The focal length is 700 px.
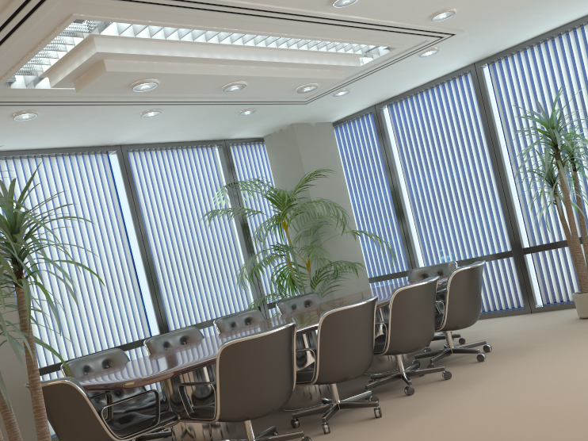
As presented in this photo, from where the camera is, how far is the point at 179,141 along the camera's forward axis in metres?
8.84

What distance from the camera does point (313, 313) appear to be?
20.3 feet

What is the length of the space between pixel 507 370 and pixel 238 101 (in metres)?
3.91

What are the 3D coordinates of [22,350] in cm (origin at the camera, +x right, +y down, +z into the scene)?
(-110, 53, 277)

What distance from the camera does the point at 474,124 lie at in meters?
8.68

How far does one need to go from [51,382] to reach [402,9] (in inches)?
157

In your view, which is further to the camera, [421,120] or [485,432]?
[421,120]

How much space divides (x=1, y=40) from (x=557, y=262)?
20.7ft

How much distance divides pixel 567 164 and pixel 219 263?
4.33 meters

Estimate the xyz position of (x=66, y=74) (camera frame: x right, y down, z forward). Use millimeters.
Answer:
(-1658, -1057, 5170)

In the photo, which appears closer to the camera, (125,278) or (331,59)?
(331,59)

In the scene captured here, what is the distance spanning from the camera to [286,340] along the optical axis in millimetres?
4480

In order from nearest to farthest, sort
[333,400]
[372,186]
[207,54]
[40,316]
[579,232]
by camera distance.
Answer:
[333,400]
[207,54]
[40,316]
[579,232]
[372,186]

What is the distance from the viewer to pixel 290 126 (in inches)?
373

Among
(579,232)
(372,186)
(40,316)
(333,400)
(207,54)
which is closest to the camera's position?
(333,400)

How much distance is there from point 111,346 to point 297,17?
4244mm

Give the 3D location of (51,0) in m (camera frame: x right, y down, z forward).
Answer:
(-1.40, -1.27, 4.13)

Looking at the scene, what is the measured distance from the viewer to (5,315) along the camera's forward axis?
20.4ft

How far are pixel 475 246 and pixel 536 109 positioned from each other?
1814 mm

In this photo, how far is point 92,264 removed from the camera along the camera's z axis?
7758 mm

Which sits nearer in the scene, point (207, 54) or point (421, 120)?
point (207, 54)

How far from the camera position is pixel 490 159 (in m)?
8.56

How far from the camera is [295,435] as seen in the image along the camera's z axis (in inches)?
181
